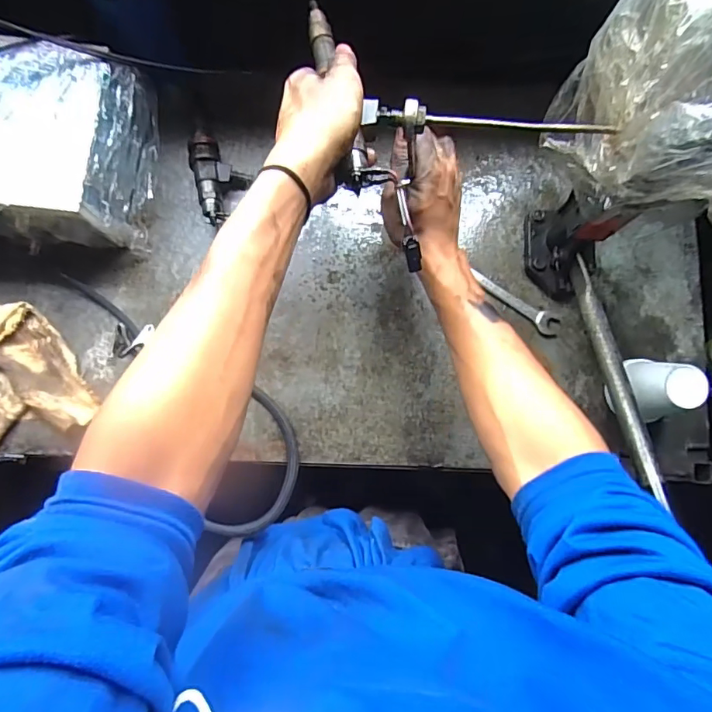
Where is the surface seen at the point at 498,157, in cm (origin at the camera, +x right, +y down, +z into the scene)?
(18.7, -26.1, 63.9)

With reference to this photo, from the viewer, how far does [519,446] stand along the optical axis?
1.254 ft

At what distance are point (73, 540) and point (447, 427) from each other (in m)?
0.447

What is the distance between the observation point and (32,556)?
211mm

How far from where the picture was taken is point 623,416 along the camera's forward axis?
47.3cm

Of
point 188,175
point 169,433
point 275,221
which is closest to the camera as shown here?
point 169,433

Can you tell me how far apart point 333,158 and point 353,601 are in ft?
1.133

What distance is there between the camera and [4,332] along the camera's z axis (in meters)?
0.580

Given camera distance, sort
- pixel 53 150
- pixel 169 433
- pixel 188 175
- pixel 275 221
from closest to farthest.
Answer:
pixel 169 433 → pixel 275 221 → pixel 53 150 → pixel 188 175

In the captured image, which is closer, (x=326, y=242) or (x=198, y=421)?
(x=198, y=421)

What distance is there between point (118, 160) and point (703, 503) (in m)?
1.253

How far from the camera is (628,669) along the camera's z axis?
226 millimetres

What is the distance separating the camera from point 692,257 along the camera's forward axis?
2.025ft

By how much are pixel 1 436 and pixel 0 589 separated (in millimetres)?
465

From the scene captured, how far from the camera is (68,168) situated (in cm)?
50.0

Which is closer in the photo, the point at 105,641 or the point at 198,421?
the point at 105,641

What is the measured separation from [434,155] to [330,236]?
7.75 inches

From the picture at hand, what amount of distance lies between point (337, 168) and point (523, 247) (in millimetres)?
342

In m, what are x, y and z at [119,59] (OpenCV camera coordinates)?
(-0.259, -0.324, 0.530)

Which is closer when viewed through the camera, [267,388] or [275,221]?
[275,221]

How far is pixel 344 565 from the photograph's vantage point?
48.6 centimetres

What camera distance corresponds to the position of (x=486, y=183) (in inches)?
24.95

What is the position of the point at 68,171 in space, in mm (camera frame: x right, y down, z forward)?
(-296, -190, 500)
